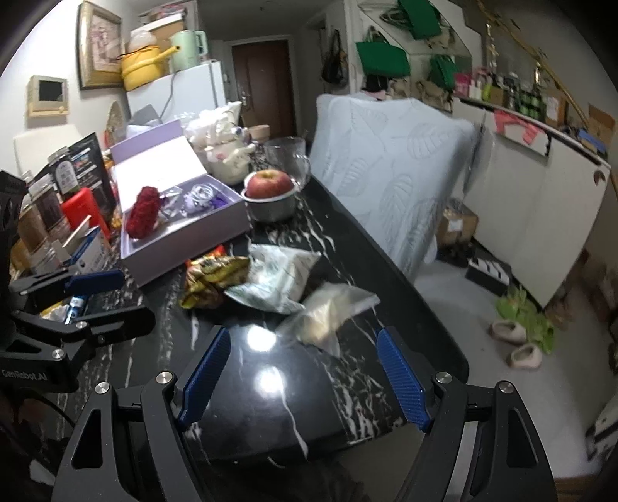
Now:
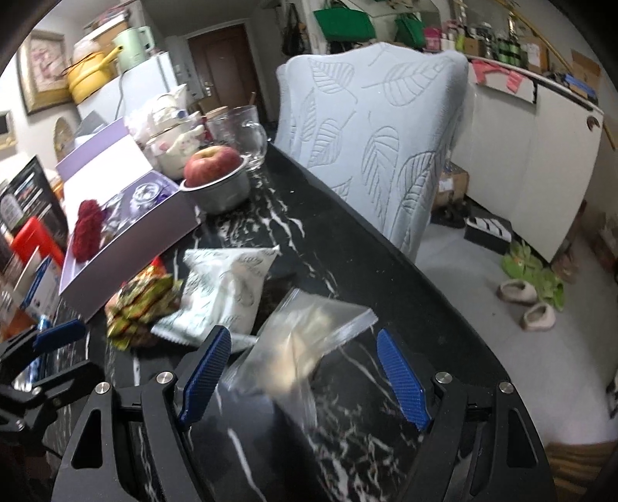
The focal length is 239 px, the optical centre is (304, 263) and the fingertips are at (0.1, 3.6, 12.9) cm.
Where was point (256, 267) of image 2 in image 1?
[306, 263]
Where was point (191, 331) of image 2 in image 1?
[259, 295]
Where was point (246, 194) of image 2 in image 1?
[291, 212]
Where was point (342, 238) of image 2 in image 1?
[362, 257]
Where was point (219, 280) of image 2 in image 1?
[284, 265]
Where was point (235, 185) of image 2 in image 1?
[286, 204]
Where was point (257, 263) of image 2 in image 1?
[307, 260]
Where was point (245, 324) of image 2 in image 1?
[297, 296]
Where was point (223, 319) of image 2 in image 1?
[285, 290]
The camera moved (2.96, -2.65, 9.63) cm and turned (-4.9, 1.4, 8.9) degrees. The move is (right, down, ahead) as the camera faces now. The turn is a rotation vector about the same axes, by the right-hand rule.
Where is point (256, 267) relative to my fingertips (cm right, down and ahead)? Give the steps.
Same point in image 1: (306, 263)
Lens distortion: small
Corrected for the turn = (306, 263) rotated by (4.9, -1.4, -8.9) degrees = (299, 243)
Shift in x = 299 - 256 = 43 px
Pixels from centre = 299 - 304 = -5 px
Depth = (focal length * move right - pixels from centre * move ahead) / shift = (239 * 2.96 - (-5) * 9.63) / 43 = (707.44 - (-48.15)) / 43 = 755.59 / 43 = 17.6 cm
Right of the camera = (x - centre x) * depth / focal length = (256 - 304) * 17.6 / 239 = -3.5 cm
Down from the camera = (y - centre y) * depth / focal length = (267 - 263) * 17.6 / 239 = 0.3 cm
Offset = (right, down, depth) - fingertips = (-3.5, 0.3, 17.6) - (0.1, 3.6, 12.9) = (-3.6, -3.3, 4.7) cm
Would closing now pinch that exact spot? no
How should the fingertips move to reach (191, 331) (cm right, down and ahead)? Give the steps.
Same point in image 1: (259, 295)
Lens distortion: too large to triangulate
Depth by eye: about 14.5 cm
Right of the camera: about -7.7 cm
Down from the camera: about 4.6 cm
Offset = (right, down, depth) - fingertips = (-7.7, 4.6, 14.5) - (0.1, 3.6, 12.9) = (-7.8, 1.0, 1.6) cm
Would closing now pinch that exact spot? no
